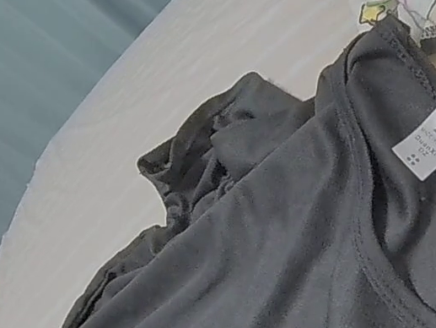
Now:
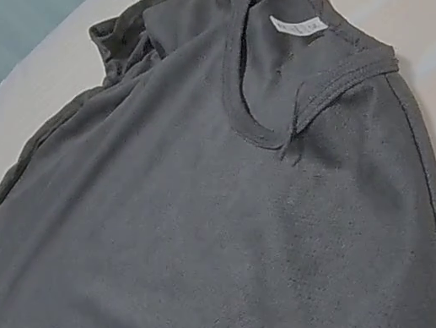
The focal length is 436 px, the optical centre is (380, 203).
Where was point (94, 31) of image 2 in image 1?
[145, 164]
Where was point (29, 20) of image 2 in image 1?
[57, 92]
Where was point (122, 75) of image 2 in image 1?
[191, 210]
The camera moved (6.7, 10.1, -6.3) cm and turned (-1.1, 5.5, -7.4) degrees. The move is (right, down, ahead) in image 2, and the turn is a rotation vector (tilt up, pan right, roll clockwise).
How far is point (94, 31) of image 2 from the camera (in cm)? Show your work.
In image 1: (145, 164)
Lens distortion: too large to triangulate
Depth by eye: about 34.7 cm
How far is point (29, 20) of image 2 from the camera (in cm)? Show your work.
In image 1: (57, 92)
Lens distortion: too large to triangulate
Depth by eye: about 137.7 cm
